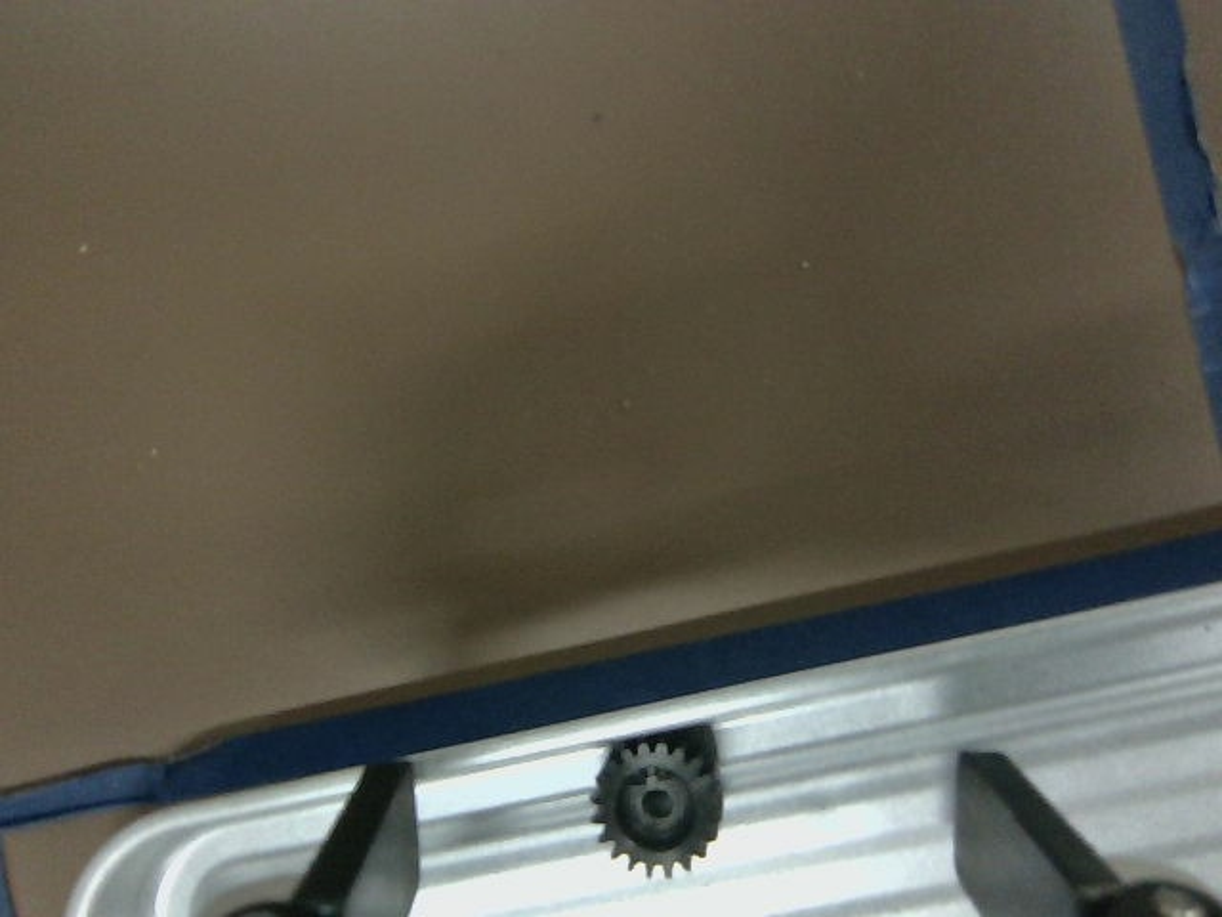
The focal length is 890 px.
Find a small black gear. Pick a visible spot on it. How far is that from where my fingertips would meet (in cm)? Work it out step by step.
Where the fingertips would meet: at (680, 778), depth: about 16.0 cm
Small black gear: at (659, 793), depth: about 14.8 cm
Ahead = object depth - fingertip depth = 14.8 - 16.0 = -1.2 cm
Right of the fingertips: about -0.4 cm
Down from the fingertips: about -0.2 cm
Distance = sqrt(ahead^2 + right^2 + down^2) = sqrt((-1.2)^2 + (-0.4)^2 + (-0.2)^2) = 1.3 cm
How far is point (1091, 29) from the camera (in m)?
0.149
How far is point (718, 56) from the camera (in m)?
0.156
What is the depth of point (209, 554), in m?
0.167
